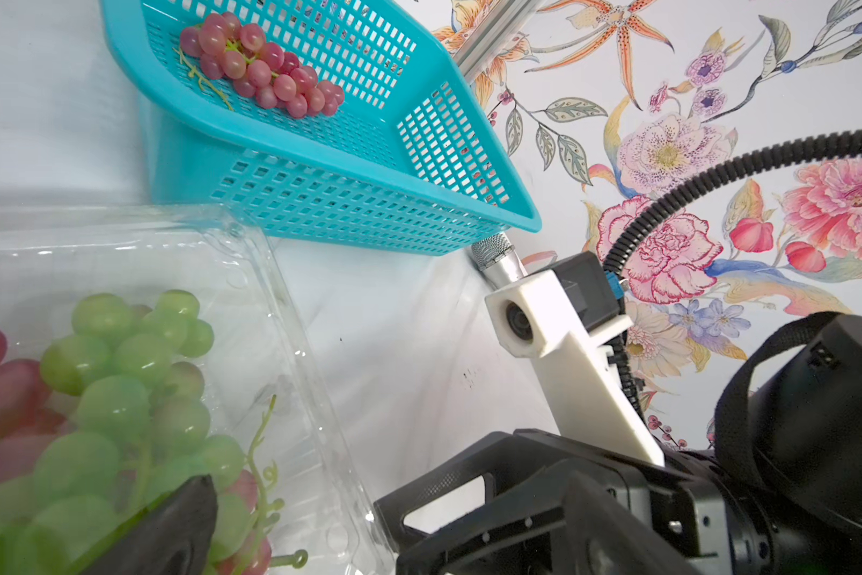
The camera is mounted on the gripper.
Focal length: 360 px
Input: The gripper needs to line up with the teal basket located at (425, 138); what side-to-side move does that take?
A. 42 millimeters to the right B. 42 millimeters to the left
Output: A. 42 millimeters to the right
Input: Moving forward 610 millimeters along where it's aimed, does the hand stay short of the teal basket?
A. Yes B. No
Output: B. No
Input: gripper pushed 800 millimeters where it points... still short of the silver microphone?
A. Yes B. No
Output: B. No
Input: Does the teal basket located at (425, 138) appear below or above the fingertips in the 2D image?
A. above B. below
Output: A. above
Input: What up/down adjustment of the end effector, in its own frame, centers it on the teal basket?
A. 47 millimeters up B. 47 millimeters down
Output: A. 47 millimeters up
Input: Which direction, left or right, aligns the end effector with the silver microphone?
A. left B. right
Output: B. right
